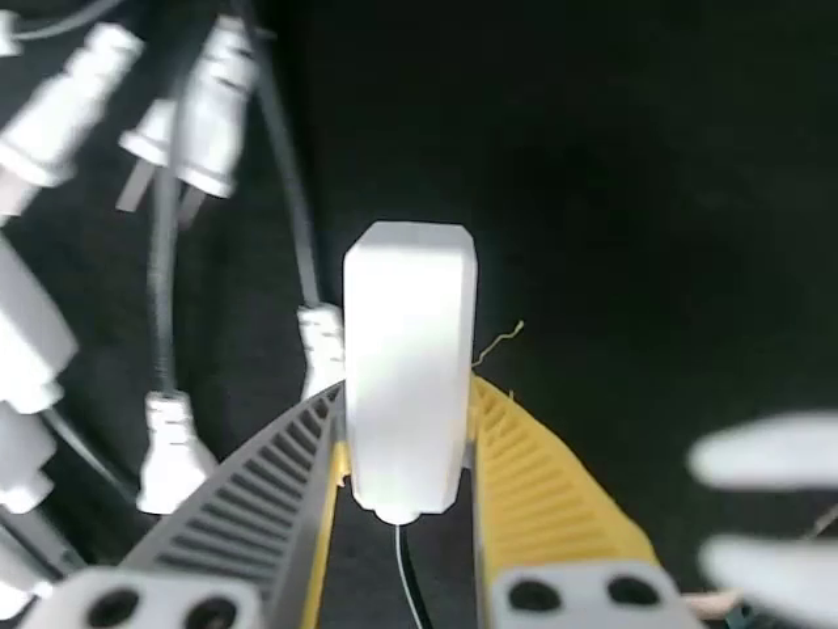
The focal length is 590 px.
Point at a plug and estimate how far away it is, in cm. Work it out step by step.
Position in the image: (178, 464)
Edges: (148, 451), (212, 456)
Apparent size = √((212 − 148)² + (456 − 451)²) = 64 px
Real size ≈ 1.8 cm
Distance from the camera = focal length × real size ÷ apparent size = 590 × 1.8 ÷ 64 = 16.6 cm
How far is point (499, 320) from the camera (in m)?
0.164
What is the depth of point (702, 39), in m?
0.137
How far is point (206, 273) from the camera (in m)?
0.163
